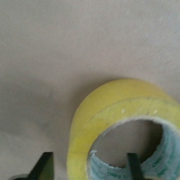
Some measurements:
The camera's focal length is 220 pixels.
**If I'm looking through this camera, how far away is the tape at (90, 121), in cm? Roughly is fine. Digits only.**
15

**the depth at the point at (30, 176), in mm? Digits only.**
128

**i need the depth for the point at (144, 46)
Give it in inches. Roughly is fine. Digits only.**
7

